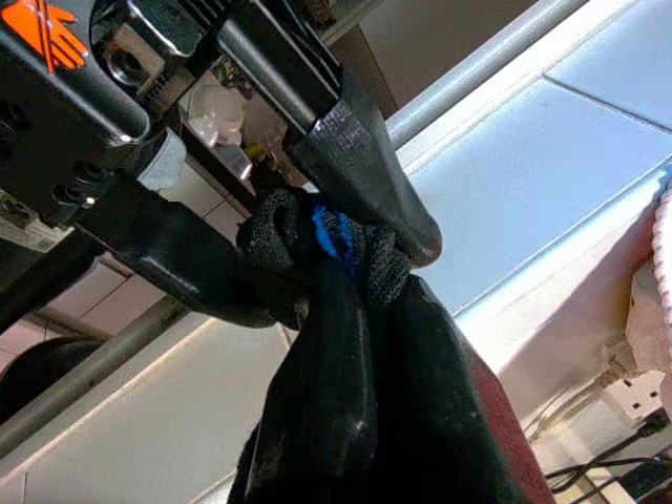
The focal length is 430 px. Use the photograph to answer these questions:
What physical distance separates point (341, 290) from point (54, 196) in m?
0.07

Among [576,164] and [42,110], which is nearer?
[42,110]

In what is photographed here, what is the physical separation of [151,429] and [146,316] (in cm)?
8.9

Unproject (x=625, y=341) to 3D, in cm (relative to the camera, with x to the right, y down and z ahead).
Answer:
(26.7, 8.7, 39.0)

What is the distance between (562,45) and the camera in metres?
0.32

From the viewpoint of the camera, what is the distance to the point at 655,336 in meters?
0.32

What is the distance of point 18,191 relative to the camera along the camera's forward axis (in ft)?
0.30

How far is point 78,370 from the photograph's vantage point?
34.3 cm

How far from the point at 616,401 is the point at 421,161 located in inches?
14.37

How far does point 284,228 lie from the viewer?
9.0cm

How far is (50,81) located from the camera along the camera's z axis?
69mm

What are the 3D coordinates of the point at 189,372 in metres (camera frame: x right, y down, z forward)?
(-0.111, 0.094, 0.319)

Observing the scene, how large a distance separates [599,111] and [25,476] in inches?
19.90

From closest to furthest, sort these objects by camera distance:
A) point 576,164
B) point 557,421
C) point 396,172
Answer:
1. point 396,172
2. point 576,164
3. point 557,421

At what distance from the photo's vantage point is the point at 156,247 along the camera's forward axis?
129mm

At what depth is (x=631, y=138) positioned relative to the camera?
0.869ft

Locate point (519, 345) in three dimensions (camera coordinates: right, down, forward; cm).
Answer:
(12.5, 6.7, 28.9)

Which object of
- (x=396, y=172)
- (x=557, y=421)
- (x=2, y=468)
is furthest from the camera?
(x=557, y=421)

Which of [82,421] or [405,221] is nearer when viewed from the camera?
[405,221]

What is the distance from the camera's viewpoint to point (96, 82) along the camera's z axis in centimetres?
7.3

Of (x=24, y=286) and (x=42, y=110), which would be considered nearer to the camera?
(x=42, y=110)

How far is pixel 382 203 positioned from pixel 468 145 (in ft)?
0.81

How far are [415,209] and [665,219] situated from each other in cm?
23.0
